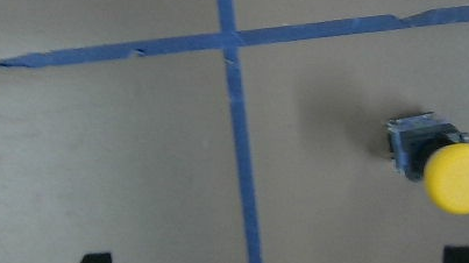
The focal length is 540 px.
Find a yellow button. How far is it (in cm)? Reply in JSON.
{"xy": [460, 176], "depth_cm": 28.0}
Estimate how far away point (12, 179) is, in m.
0.357
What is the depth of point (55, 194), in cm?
36.0
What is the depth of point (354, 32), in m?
0.342
